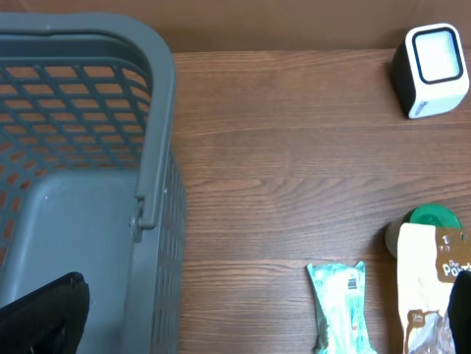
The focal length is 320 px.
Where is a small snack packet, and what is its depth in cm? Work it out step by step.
Pixel: (339, 279)
Edge pixels: (316, 311), (363, 306)
Apparent size = √((363 - 316)² + (311 - 306)²) = 47 px
True size ≈ 6.1 cm
Distance = focal length × true size / apparent size = 320 × 6.1 / 47 = 41.5 cm
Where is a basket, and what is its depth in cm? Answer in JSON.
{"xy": [64, 191], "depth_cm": 46.2}
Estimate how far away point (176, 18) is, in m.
0.549
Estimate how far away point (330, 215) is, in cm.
47.9
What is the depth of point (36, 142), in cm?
39.0
